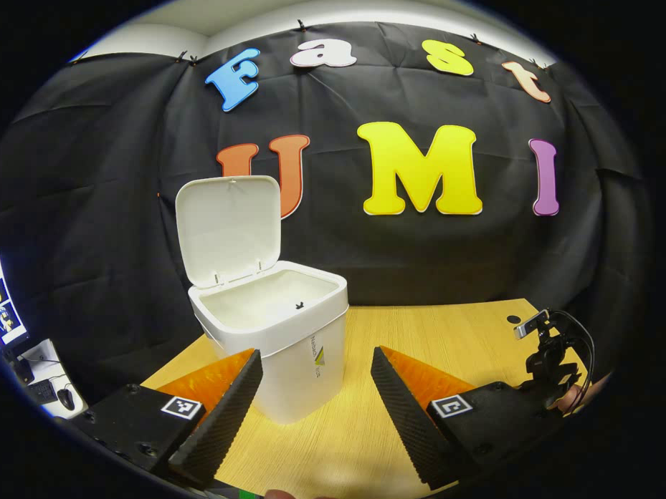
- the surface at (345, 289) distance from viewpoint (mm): 322
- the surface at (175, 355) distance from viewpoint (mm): 700
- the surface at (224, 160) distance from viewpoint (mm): 632
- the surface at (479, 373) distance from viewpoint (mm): 360
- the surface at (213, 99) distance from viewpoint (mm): 571
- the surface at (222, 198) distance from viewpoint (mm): 321
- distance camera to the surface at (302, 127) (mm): 577
